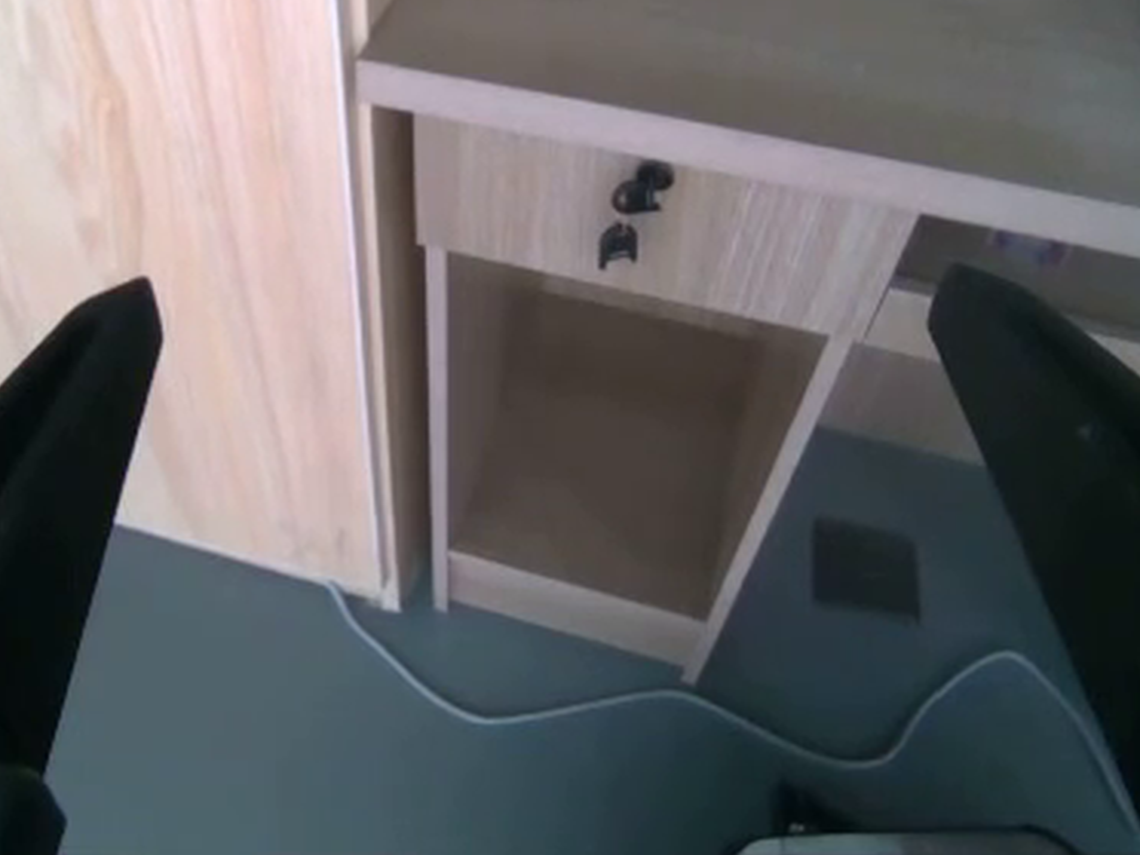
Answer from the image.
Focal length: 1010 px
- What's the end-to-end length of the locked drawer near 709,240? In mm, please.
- 288mm
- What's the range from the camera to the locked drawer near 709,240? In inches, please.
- 23.7in
